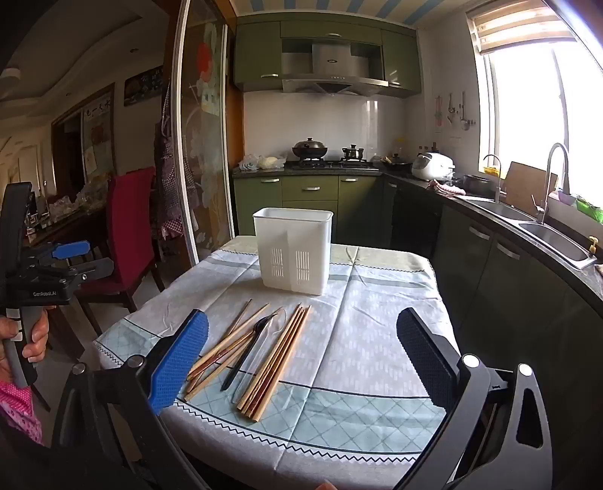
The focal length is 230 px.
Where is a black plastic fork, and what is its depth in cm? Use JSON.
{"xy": [250, 347], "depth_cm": 33.2}
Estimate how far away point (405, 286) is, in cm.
46.8
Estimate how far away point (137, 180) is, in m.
0.931
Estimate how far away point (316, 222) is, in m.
0.388
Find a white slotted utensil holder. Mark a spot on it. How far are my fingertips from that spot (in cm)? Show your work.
Where the fingertips would meet: pixel (301, 313), depth ≈ 12.9 cm
White slotted utensil holder: pixel (293, 248), depth ≈ 42.4 cm
Forward = object depth − fingertip depth = 42.4 − 12.9 = 29.5 cm
Right of the fingertips ≈ -1.2 cm
Down from the fingertips ≈ -3.7 cm
Distance = √(forward² + right² + down²) = √(29.5² + (-1.2)² + (-3.7)²) = 29.8 cm
